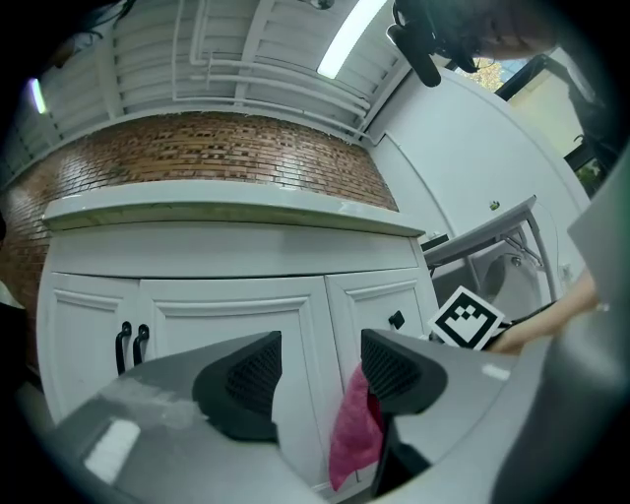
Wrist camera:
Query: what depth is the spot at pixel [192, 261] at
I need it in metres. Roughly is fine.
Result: 0.18 metres
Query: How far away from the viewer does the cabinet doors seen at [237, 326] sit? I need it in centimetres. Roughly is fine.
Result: 17 centimetres
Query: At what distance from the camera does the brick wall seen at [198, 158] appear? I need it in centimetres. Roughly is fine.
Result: 74 centimetres
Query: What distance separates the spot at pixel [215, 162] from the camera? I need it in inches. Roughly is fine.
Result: 31 inches
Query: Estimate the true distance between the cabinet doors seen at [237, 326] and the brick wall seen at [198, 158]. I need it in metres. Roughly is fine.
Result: 1.16 metres
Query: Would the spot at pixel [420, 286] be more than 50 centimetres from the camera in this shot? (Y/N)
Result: N
